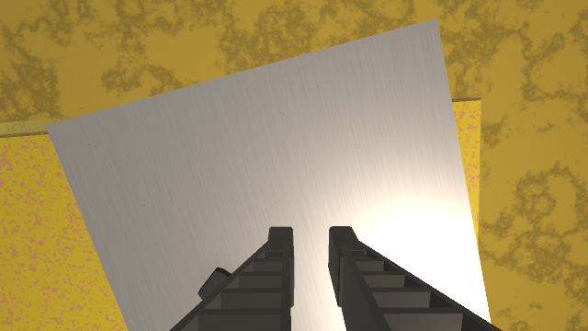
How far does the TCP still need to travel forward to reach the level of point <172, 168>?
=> Estimated 16.4 centimetres.
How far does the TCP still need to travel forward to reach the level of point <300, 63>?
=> Estimated 16.6 centimetres.
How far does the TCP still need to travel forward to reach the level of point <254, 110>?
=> Estimated 16.5 centimetres.
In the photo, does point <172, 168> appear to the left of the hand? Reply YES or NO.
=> YES
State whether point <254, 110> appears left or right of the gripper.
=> My answer: left.
